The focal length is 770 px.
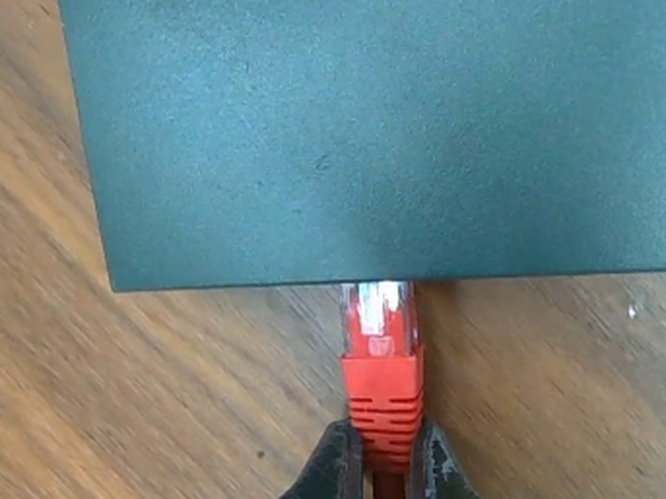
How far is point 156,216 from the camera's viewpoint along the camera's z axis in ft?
0.408

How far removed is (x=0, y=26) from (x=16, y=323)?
6.0 centimetres

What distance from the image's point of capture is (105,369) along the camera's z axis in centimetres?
16.5

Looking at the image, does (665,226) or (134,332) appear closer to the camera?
(665,226)

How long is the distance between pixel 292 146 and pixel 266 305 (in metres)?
0.045

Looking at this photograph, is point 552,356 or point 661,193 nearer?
point 661,193

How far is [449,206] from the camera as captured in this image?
11.1 centimetres

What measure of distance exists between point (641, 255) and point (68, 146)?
4.33 inches

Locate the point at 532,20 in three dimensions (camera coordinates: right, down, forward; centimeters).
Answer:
(2.7, -3.0, 10.3)

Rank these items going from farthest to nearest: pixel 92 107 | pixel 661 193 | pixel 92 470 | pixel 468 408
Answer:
pixel 92 470 > pixel 468 408 > pixel 92 107 > pixel 661 193

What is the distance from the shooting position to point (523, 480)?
5.66 inches

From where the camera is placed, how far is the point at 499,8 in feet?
0.342

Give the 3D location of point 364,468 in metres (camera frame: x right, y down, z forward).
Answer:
(0.005, 0.037, 0.126)

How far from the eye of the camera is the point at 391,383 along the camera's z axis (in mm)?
127

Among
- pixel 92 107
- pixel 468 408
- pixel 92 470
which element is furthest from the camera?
pixel 92 470

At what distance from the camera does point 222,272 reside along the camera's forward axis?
0.404ft

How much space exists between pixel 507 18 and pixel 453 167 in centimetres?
2.1

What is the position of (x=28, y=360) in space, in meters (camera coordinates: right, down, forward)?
(-0.066, 0.024, 0.170)

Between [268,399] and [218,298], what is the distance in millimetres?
23

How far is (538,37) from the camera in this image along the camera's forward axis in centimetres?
10.4

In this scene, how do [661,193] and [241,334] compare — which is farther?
[241,334]

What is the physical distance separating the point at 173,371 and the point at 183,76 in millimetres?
67

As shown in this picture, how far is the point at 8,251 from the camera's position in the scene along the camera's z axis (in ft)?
0.543
